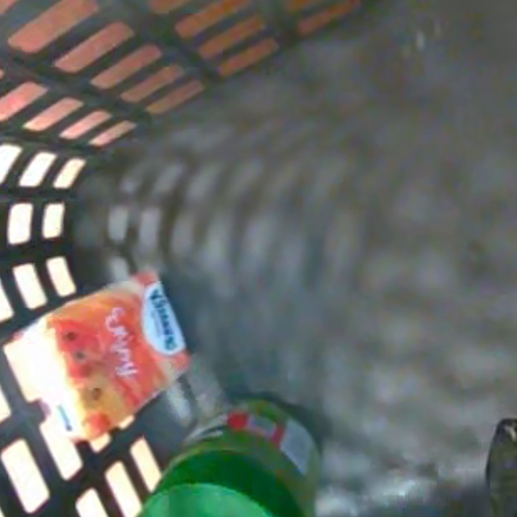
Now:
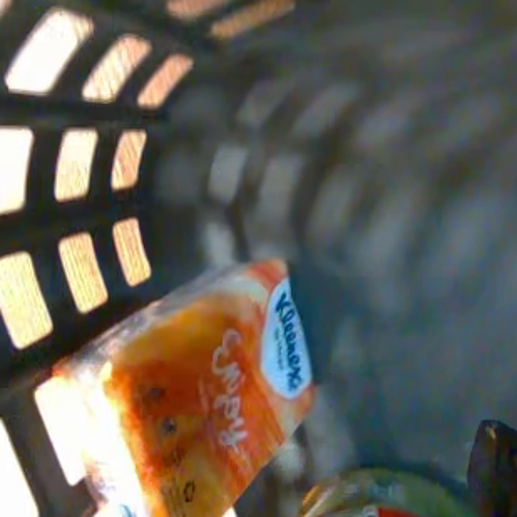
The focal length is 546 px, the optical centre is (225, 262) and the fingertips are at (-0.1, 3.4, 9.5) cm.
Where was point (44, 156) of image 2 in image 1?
[1, 219]
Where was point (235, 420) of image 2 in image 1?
[127, 362]
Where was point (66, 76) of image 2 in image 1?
[10, 174]
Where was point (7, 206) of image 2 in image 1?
out of view
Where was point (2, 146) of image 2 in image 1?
out of view
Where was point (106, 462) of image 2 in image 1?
[46, 380]
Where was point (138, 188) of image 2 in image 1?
[62, 237]
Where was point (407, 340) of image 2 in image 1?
[238, 313]
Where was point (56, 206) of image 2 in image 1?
[10, 247]
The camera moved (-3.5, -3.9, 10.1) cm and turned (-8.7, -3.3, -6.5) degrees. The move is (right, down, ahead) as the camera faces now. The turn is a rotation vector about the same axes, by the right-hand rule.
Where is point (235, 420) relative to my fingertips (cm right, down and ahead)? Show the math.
In image 1: (127, 362)
Lens distortion: small
Corrected for the turn = (127, 362) rotated by (8.7, 3.3, 6.5) degrees = (155, 268)
Shift in y = 268 - 420 = -152 px
Pixels from centre = 268 - 262 = 6 px
Depth = (focal length * move down - pixels from centre * move ahead) / shift = (546 * (-3.9) - 6 * 10.1) / (-152) = (-2129.4 - 60.6) / (-152) = -2190 / (-152) = 14.4 cm
Right of the camera = (x - centre x) * depth / focal length = (235 - 225) * 14.4 / 546 = 0.3 cm
Down from the camera = (y - centre y) * depth / focal length = (420 - 262) * 14.4 / 546 = 4.2 cm
Offset = (right, down, depth) - fingertips = (0.3, 4.2, 14.4) - (-0.1, 3.4, 9.5) = (0.4, 0.8, 4.9) cm
Between the fingers? no
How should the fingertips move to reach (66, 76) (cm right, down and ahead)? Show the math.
In image 1: (10, 174)
Lens distortion: small, but there's too little parallax to triangulate reliably
Estimated depth ≈ 11.6 cm
Right of the camera = (x - centre x) * depth / focal length = (66 - 225) * 11.6 / 546 = -3.4 cm
Down from the camera = (y - centre y) * depth / focal length = (76 - 262) * 11.6 / 546 = -4.0 cm
Offset = (right, down, depth) - fingertips = (-3.4, -4.0, 11.6) - (-0.1, 3.4, 9.5) = (-3.3, -7.4, 2.1) cm
Between the fingers? no
